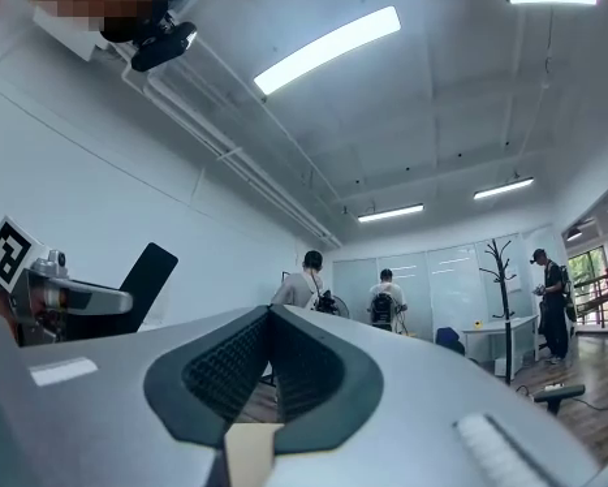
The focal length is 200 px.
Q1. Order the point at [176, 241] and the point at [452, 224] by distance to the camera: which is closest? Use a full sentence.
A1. Of the two, the point at [176, 241] and the point at [452, 224], the one nearest the camera is the point at [176, 241].

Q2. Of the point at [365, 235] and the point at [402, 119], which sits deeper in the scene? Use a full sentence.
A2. Ranking the point at [365, 235] and the point at [402, 119] by depth, the farther comes out as the point at [365, 235].

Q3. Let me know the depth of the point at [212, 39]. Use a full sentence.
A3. Along the camera's viewing axis, the point at [212, 39] is 1.31m out.

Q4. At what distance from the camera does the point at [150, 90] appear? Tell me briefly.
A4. The depth of the point at [150, 90] is 1.09m.

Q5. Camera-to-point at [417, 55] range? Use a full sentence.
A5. Along the camera's viewing axis, the point at [417, 55] is 1.58m out.

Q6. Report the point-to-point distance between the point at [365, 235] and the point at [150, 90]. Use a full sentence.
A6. As the crow flies, the point at [365, 235] to the point at [150, 90] is 4.85m.

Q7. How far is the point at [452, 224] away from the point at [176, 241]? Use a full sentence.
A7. The 3D distance between the point at [452, 224] and the point at [176, 241] comes to 5.09m.

